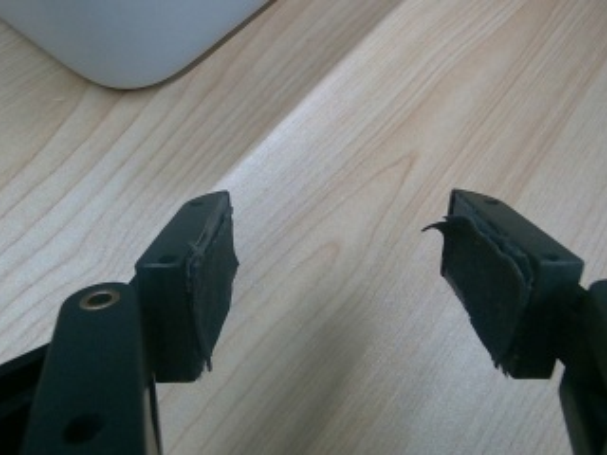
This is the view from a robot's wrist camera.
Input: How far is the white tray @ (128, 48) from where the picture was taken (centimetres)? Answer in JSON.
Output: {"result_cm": 14.8}
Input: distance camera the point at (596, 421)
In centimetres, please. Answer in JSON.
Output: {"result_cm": 6.2}
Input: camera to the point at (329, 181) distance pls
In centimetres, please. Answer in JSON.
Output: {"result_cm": 15.6}
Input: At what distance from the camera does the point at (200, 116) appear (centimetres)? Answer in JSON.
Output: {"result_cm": 16.5}
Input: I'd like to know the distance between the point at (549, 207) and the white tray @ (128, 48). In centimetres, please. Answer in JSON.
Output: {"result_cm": 16.7}
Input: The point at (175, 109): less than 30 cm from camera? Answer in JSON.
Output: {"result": true}
